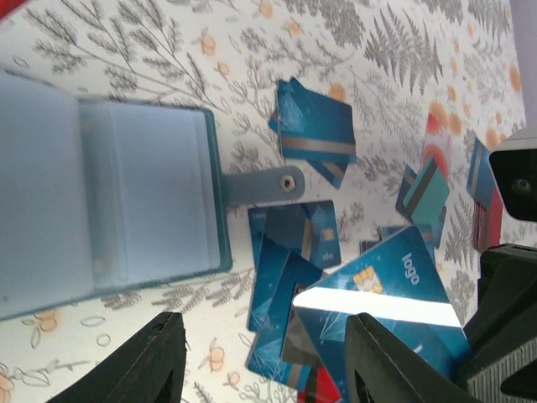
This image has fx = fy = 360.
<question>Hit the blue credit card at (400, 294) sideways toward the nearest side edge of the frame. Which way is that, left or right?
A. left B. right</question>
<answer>B. right</answer>
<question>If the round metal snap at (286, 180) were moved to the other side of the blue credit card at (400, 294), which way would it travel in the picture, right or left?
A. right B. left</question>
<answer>A. right</answer>
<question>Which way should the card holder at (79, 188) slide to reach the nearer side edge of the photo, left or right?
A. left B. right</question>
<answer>A. left</answer>
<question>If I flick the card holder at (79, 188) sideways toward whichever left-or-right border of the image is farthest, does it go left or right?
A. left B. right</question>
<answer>B. right</answer>
